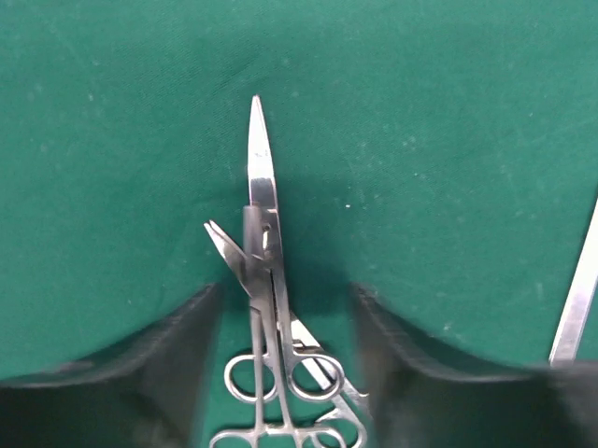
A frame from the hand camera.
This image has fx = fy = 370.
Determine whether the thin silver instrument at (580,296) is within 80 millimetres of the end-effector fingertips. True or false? false
